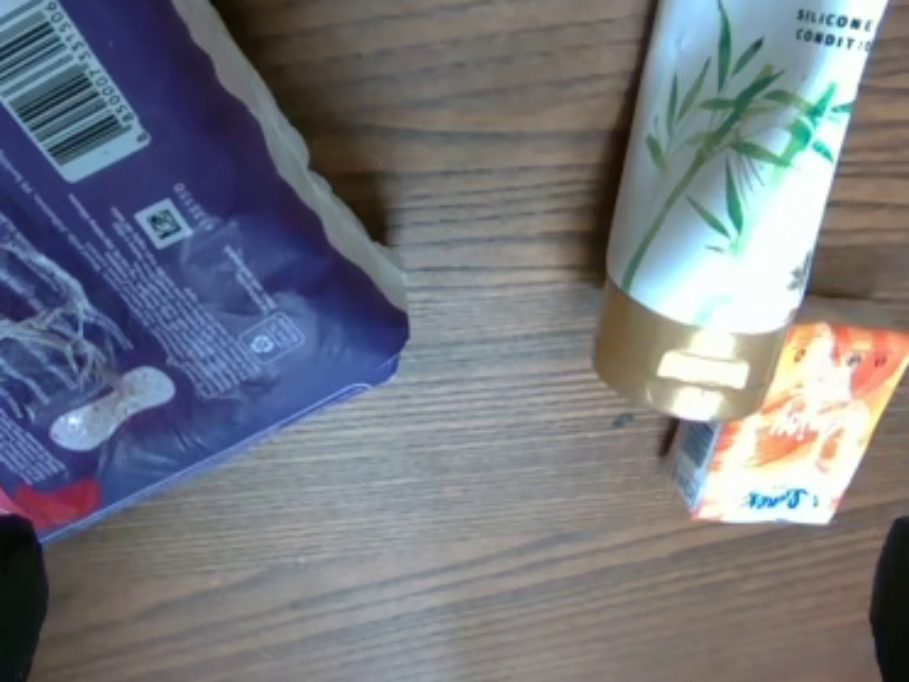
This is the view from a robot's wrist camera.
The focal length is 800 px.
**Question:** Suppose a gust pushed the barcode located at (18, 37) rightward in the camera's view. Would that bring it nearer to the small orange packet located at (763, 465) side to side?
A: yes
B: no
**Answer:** A

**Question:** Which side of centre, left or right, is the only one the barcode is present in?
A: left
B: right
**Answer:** A

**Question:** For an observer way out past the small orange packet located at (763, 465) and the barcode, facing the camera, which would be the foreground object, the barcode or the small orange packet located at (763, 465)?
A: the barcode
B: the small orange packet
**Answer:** B

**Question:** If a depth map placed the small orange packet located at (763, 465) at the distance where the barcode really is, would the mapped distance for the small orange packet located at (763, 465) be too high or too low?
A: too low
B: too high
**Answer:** A

